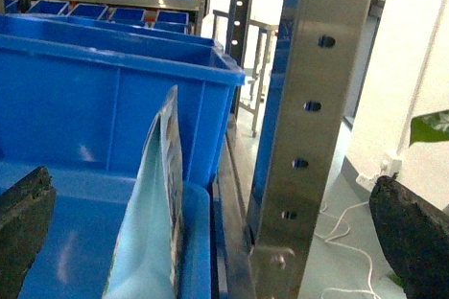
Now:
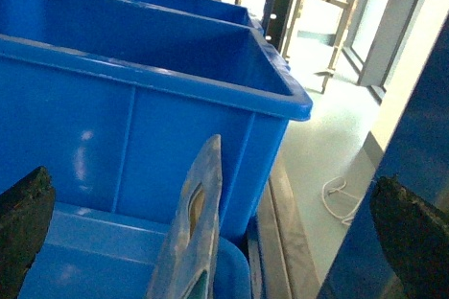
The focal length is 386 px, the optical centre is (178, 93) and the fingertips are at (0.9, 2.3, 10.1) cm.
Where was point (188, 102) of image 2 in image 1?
[158, 78]
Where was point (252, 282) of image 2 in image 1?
[213, 209]
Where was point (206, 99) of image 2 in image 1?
[171, 73]
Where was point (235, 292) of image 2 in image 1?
[198, 213]
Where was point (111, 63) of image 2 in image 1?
[102, 52]
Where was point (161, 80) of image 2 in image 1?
[138, 62]
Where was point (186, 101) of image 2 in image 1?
[157, 77]
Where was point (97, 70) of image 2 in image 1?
[92, 57]
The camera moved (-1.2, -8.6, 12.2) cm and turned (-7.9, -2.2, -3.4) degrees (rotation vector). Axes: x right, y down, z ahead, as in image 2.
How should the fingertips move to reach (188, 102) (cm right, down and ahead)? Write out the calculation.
Match in image 1: (158, 78)
Lens distortion: small
Without the rotation = (158, 78) rotated by (7.9, 2.2, 3.4) degrees = (175, 23)
Parallax in y = 23 - 102 = -79 px
Pixels from centre = 23 - 93 = -70 px
Depth = (focal length × move down - pixels from centre × move ahead) / parallax = (386 × (-8.6) - (-70) × 12.2) / (-79) = (-3319.6 - (-854)) / (-79) = -2465.6 / (-79) = 31.2 cm
Right of the camera = (x - centre x) × depth / focal length = (188 - 178) × 31.2 / 386 = 0.8 cm
Down from the camera = (y - centre y) × depth / focal length = (102 - 93) × 31.2 / 386 = 0.7 cm
Offset = (right, down, depth) - fingertips = (0.8, 0.7, 31.2) - (0.9, 2.3, 10.1) = (-0.1, -1.6, 21.1) cm
Between the fingers? no
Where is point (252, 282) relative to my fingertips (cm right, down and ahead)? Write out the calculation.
Match in image 1: (213, 209)
Lens distortion: small
Without the rotation = (213, 209) rotated by (7.9, 2.2, 3.4) degrees = (221, 156)
Parallax in y = 156 - 282 = -126 px
Pixels from centre = 156 - 93 = 63 px
Depth = (focal length × move down - pixels from centre × move ahead) / parallax = (386 × (-8.6) - 63 × 12.2) / (-126) = (-3319.6 - 768.6) / (-126) = -4088.2 / (-126) = 32.4 cm
Right of the camera ≈ 6.3 cm
Down from the camera ≈ 16.1 cm
Offset = (right, down, depth) - fingertips = (6.3, 16.1, 32.4) - (0.9, 2.3, 10.1) = (5.4, 13.8, 22.3) cm
Between the fingers? no
